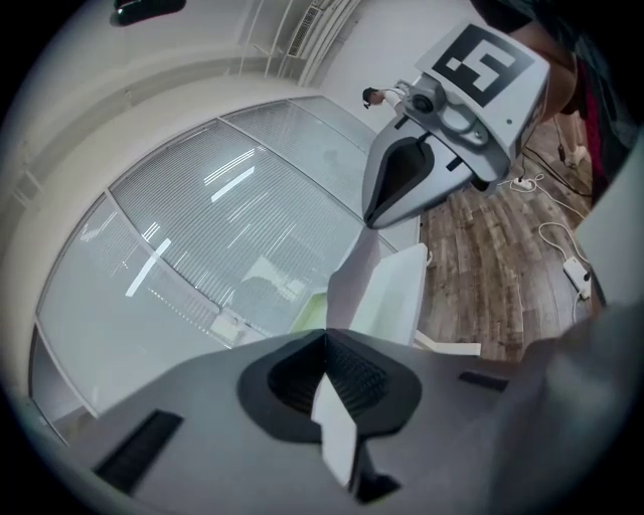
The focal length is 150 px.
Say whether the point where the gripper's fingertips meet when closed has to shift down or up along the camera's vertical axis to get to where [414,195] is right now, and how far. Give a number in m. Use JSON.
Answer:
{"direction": "up", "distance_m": 0.105}

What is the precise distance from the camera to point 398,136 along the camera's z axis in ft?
0.38

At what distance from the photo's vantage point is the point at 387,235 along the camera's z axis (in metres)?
1.12

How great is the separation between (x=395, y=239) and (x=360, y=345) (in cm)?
123.3

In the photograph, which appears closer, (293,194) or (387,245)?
(293,194)

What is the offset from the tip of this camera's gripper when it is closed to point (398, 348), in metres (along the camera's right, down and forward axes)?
(0.033, -0.001, -0.039)

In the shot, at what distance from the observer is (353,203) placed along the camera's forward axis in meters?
1.06

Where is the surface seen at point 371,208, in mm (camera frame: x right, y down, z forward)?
(49, -47, 150)

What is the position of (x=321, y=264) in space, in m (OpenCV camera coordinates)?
(-0.015, 0.054, 0.816)

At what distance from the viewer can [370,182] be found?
0.15 metres

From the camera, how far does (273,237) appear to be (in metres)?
0.74

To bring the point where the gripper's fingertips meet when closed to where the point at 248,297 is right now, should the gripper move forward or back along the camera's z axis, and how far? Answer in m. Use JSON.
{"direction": "forward", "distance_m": 0.496}

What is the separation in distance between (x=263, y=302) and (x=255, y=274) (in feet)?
0.43

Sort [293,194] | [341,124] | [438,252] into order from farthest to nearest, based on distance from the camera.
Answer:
[341,124]
[438,252]
[293,194]

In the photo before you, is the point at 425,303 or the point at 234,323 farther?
the point at 425,303

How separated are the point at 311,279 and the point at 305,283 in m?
0.04

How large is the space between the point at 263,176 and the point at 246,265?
542 mm

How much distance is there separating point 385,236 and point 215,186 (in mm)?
1161

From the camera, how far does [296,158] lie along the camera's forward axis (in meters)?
0.96

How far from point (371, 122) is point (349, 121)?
1.603 ft

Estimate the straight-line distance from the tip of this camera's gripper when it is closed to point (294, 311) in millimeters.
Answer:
627

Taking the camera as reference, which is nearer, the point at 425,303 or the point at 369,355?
the point at 369,355

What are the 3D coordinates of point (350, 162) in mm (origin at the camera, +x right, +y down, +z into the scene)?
(239, -834, 1241)

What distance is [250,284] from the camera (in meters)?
0.63

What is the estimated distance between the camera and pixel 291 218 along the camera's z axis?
0.81 meters

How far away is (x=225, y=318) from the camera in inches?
21.10

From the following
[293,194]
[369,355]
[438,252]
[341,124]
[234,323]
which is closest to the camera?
[369,355]
